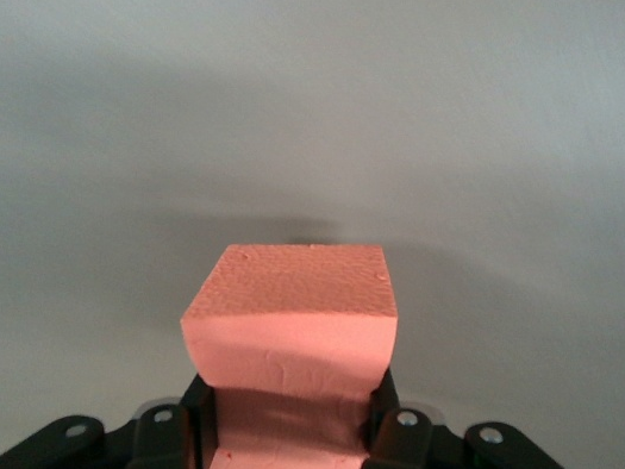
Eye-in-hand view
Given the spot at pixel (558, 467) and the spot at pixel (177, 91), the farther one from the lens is the spot at pixel (177, 91).
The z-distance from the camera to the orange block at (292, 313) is 5.0in.
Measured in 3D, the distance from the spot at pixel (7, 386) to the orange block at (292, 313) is 8.9in.
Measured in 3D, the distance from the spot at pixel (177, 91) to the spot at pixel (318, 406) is 5.9in.
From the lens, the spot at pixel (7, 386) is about 10.5in away.
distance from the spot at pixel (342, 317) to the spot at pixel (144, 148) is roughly 5.6in
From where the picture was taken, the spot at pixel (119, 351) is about 9.9in away.
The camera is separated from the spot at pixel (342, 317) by 5.0in.
